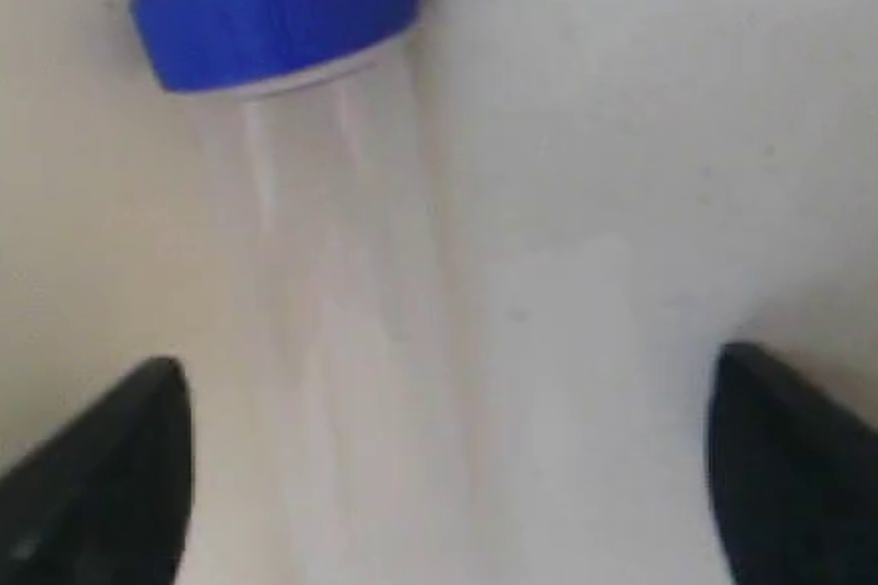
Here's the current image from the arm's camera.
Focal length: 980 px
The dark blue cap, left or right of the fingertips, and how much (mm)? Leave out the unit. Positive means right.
-17
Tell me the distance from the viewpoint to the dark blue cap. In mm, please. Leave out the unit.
101
